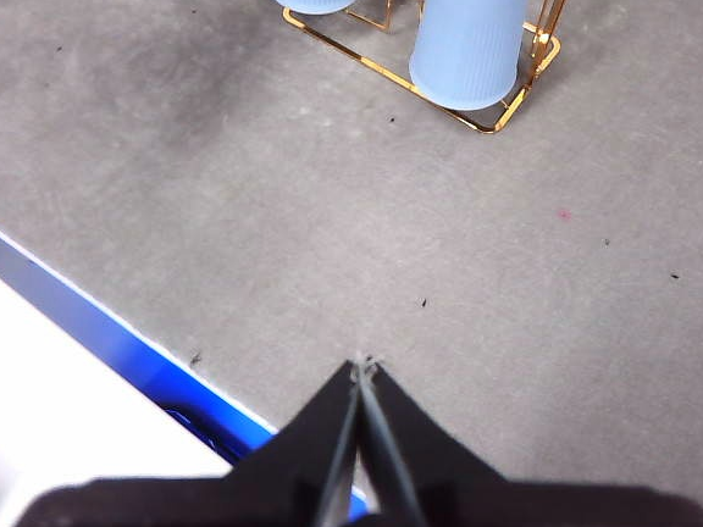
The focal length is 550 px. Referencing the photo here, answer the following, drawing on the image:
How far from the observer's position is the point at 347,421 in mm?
99

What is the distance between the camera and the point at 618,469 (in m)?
0.34

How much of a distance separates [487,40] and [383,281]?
17.6 centimetres

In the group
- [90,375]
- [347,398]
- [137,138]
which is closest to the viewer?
[347,398]

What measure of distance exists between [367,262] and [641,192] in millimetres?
222

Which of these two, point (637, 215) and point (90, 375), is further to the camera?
point (637, 215)

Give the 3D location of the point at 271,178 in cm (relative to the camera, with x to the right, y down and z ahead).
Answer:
(-6.3, -6.7, 43.5)

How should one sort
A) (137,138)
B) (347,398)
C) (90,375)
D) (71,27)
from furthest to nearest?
(71,27)
(137,138)
(90,375)
(347,398)

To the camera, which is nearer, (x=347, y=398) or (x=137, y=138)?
(x=347, y=398)

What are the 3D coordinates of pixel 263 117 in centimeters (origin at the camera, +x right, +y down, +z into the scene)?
(-7.3, -12.1, 45.9)

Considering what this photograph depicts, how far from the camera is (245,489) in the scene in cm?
5.6

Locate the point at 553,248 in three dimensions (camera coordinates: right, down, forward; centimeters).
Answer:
(15.1, -1.1, 40.8)

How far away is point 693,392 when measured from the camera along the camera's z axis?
0.36 m

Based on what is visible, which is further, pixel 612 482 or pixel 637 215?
pixel 637 215

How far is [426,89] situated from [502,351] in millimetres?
201

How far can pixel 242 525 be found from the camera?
5.3 cm

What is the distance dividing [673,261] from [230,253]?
32.7 centimetres

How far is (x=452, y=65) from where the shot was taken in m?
0.38

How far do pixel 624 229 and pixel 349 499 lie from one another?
1.212 feet

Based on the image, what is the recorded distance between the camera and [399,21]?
505 millimetres

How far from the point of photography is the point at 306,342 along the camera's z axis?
0.38 metres

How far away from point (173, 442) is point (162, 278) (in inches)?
4.52

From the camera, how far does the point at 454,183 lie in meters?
0.43
